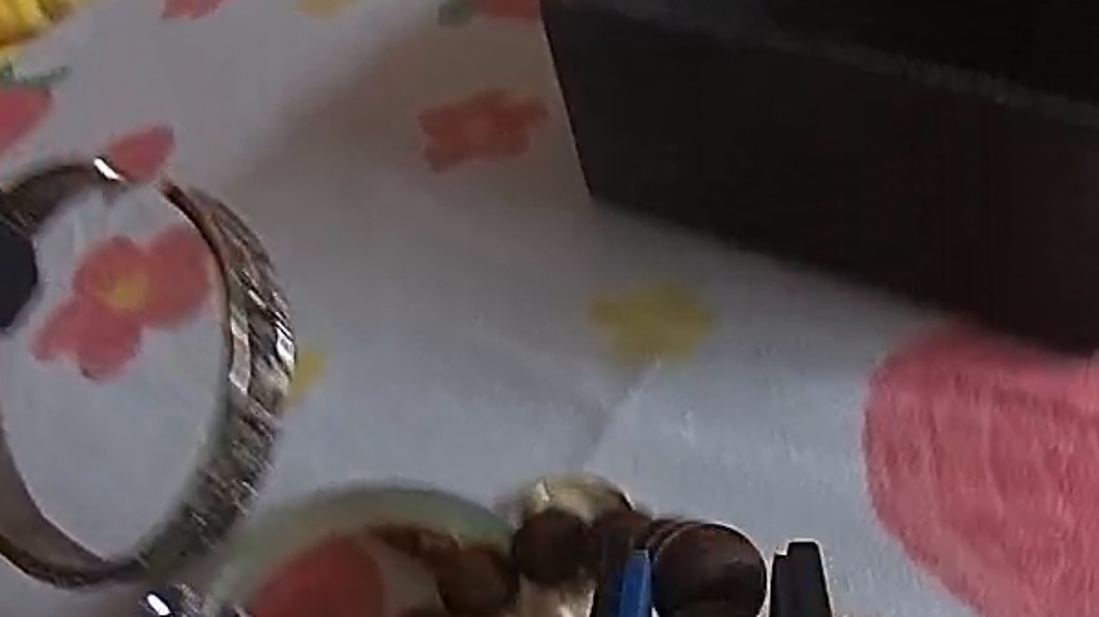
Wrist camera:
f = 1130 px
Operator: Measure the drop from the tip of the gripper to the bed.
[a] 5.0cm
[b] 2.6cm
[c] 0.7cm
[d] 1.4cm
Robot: [a]
